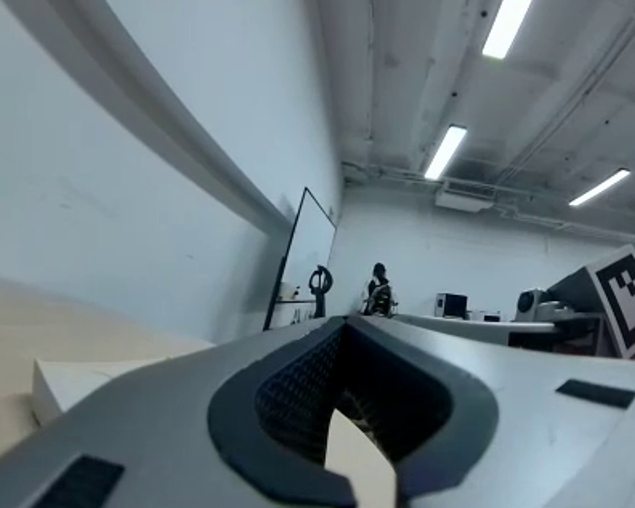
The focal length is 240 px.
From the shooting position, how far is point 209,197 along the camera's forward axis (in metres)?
1.250

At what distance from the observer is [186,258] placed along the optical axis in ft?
3.994

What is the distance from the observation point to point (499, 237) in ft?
12.819

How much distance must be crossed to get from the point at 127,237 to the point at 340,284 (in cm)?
366.1

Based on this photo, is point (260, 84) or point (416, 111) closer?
point (260, 84)

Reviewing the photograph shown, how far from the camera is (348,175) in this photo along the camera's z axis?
4313 mm

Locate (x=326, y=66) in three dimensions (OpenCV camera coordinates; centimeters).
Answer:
(4.4, -184.7, 193.4)

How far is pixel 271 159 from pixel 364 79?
156.9 centimetres

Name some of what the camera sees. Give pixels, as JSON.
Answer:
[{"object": "white box", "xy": [95, 383]}]

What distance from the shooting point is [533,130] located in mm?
2213

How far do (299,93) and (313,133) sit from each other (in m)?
0.577

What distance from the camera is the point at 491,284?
3806 millimetres

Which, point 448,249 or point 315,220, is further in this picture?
point 448,249

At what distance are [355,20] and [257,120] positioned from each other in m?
1.398

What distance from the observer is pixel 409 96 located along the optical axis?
232.8 centimetres

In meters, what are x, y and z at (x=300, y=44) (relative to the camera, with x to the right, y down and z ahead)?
(-0.168, -1.487, 1.325)

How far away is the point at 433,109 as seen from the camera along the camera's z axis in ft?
7.960

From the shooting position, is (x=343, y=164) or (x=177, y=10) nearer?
(x=177, y=10)
